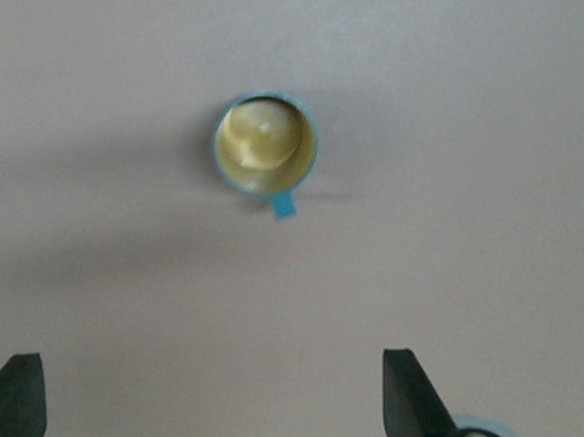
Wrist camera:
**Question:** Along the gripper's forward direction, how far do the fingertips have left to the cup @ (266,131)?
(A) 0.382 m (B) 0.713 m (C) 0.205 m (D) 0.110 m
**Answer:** (A) 0.382 m

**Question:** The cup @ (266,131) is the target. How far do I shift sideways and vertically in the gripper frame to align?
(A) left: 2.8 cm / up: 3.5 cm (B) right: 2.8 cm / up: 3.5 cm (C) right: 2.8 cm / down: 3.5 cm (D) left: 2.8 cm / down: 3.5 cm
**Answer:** (B) right: 2.8 cm / up: 3.5 cm

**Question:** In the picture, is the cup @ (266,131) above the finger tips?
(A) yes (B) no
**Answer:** (A) yes

